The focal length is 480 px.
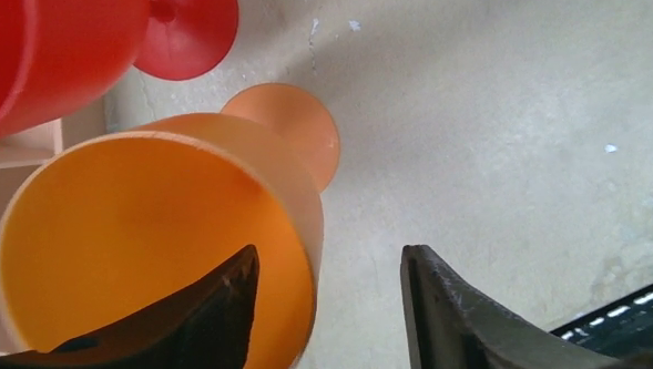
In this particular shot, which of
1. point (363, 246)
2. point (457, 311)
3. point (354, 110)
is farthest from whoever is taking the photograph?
point (363, 246)

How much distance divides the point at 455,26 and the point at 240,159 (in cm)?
18.4

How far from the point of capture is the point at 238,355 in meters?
0.13

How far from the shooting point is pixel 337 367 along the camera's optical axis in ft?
1.06

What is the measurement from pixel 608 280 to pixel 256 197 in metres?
0.23

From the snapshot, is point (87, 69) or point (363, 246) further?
point (363, 246)

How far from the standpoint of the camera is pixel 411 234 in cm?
29.2

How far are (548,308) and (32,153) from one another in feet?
1.03

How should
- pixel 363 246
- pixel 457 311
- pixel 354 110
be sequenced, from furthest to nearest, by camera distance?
1. pixel 363 246
2. pixel 354 110
3. pixel 457 311

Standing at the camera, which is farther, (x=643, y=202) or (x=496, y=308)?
(x=643, y=202)

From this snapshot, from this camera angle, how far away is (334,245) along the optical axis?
298mm

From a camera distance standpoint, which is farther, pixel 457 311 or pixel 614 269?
pixel 614 269

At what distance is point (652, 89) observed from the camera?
25.4cm

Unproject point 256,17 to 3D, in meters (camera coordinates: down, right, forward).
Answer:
(-0.091, -0.038, 0.261)

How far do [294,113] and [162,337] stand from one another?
0.668ft

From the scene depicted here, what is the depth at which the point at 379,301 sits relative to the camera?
1.009ft

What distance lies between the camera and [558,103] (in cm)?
26.1

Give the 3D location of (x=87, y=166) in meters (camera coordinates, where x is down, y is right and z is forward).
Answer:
(-0.005, -0.064, 0.133)

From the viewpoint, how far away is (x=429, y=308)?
11.8cm

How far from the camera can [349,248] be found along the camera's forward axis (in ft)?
0.98

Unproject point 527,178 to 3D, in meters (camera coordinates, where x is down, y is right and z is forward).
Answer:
(-0.003, 0.120, 0.275)

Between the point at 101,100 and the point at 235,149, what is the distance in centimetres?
19.6

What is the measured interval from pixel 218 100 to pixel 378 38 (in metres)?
0.10
